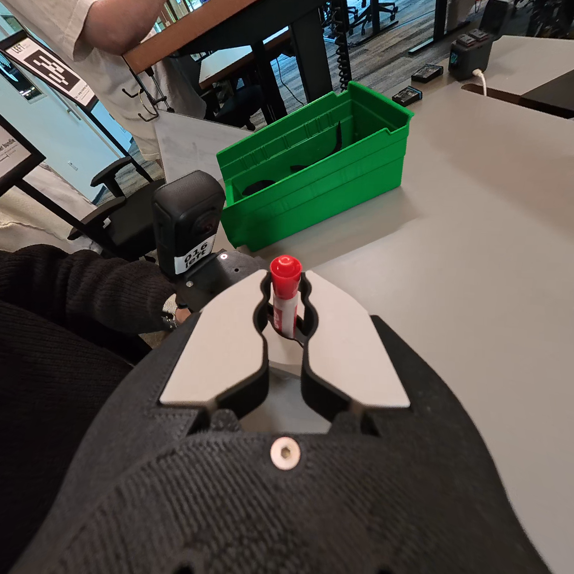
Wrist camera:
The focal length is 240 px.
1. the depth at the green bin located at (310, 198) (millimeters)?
359 millimeters.
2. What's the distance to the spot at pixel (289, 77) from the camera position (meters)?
Somewhere near 3.304 meters.
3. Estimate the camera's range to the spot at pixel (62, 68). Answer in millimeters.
Maybe 1120 millimeters.
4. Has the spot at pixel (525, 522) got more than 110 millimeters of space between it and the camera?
yes
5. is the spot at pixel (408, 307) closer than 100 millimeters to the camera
no
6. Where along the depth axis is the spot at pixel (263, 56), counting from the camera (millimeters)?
Around 1297 millimeters.
